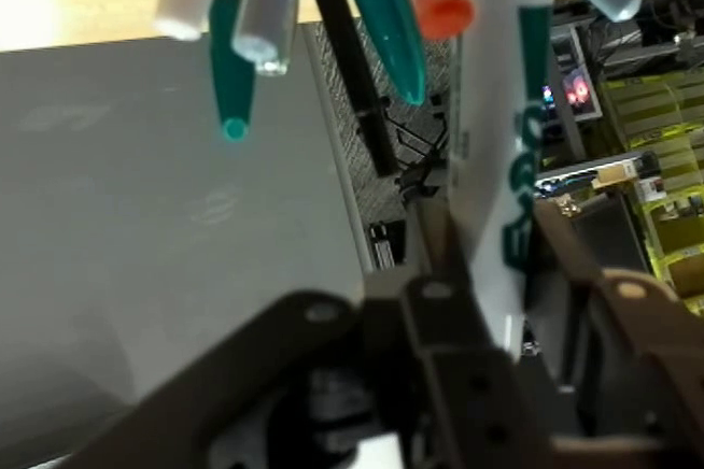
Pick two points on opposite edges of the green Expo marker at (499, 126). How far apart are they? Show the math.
Real size ≈ 1.6 cm
Edge pixels: (458, 126), (543, 127)
Size in the image = √((543 - 458)² + (127 - 126)²) = 85 px
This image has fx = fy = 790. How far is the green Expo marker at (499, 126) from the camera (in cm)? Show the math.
Depth = focal length × real size / size in the image = 790 × 1.6 / 85 = 14.9 cm
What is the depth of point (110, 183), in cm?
129.5
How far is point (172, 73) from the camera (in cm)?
149.0
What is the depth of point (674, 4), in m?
3.560
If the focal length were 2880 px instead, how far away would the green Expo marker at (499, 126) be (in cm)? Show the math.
Depth = focal length × real size / size in the image = 2880 × 1.6 / 85 = 54.2 cm
